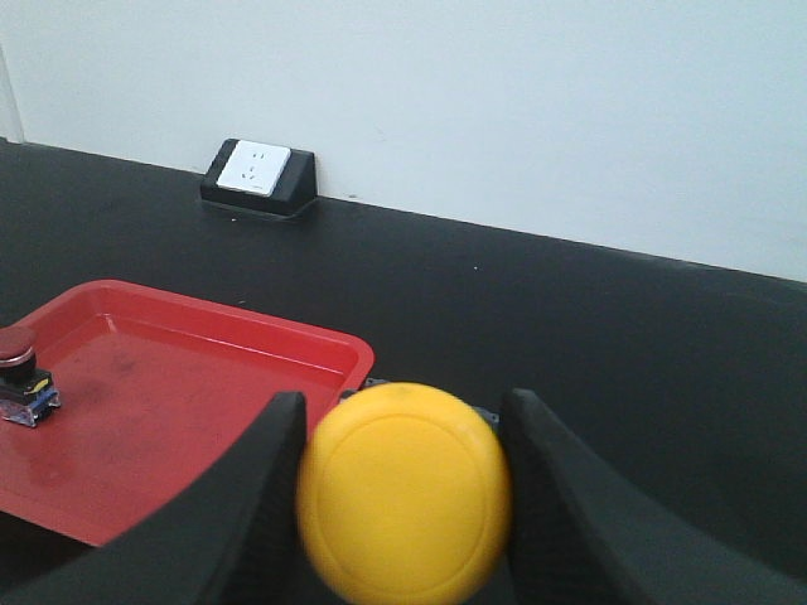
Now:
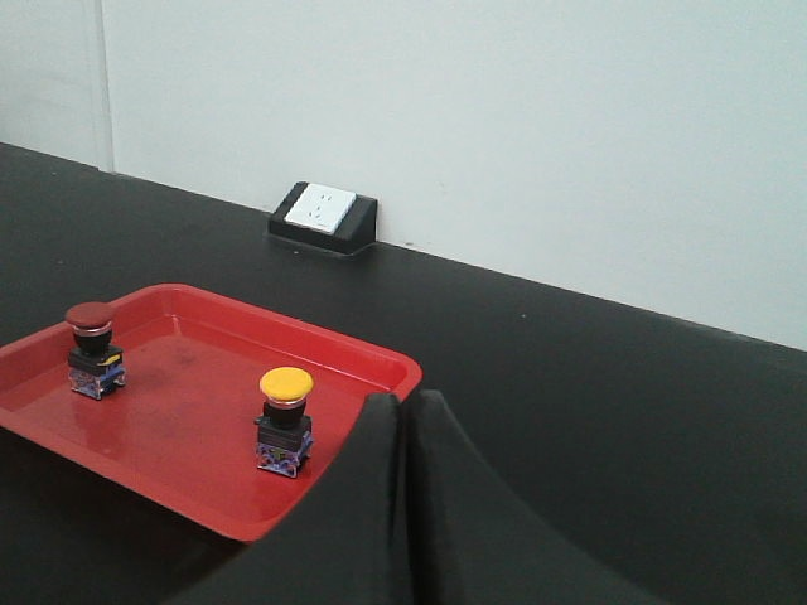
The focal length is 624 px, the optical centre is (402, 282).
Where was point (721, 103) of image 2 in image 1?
[662, 27]
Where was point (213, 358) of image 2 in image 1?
[154, 360]
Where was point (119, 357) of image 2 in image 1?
[48, 380]
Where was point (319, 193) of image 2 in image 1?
[251, 151]
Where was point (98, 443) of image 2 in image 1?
[39, 478]
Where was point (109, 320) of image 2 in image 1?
[30, 345]
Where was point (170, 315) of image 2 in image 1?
[102, 315]
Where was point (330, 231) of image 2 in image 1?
[267, 193]
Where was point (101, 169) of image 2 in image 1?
[10, 140]
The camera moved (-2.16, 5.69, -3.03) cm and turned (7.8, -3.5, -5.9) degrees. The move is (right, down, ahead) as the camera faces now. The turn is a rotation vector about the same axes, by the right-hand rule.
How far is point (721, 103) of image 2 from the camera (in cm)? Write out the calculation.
In image 1: (662, 27)
Lens distortion: small
Without the rotation = (662, 27) rotated by (-7.8, 3.5, 5.9) degrees = (716, 145)
Parallax in y = 145 - 103 = 42 px
Pixels from centre = 145 - 282 = -137 px
Depth = (focal length * move down - pixels from centre * move ahead) / parallax = (624 * 5.69 - (-137) * (-3.03)) / 42 = (3550.56 - 415.11) / 42 = 3135.45 / 42 = 74.7 cm
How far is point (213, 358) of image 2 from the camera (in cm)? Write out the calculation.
In image 1: (154, 360)
Lens distortion: small
Without the rotation = (154, 360) rotated by (-7.8, 3.5, 5.9) degrees = (181, 421)
Parallax in y = 421 - 358 = 63 px
Pixels from centre = 421 - 282 = 139 px
Depth = (focal length * move down - pixels from centre * move ahead) / parallax = (624 * 5.69 - 139 * (-3.03)) / 63 = (3550.56 - (-421.17)) / 63 = 3971.73 / 63 = 63.0 cm
